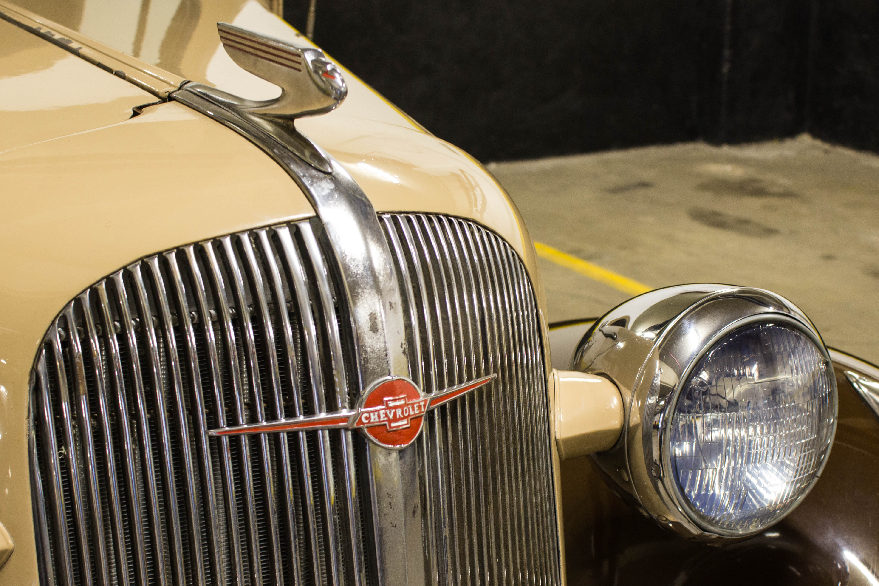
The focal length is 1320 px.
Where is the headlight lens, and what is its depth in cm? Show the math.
Location: (752, 427)
Opposite edges: (717, 529), (786, 325)
Size in pixels = √((786 - 717)² + (529 - 325)²) = 215 px
Actual size ≈ 19.8 cm
Depth = focal length · actual size / size in pixels = 1320 · 19.8 / 215 = 121.6 cm
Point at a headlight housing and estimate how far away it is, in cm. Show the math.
Location: (715, 406)
Opposite edges: (662, 290), (767, 525)
Size in pixels = √((767 - 662)² + (525 - 290)²) = 257 px
Actual size ≈ 23.8 cm
Depth = focal length · actual size / size in pixels = 1320 · 23.8 / 257 = 122.2 cm
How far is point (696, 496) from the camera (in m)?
1.22
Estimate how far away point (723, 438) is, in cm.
120.3
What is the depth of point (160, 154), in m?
1.04
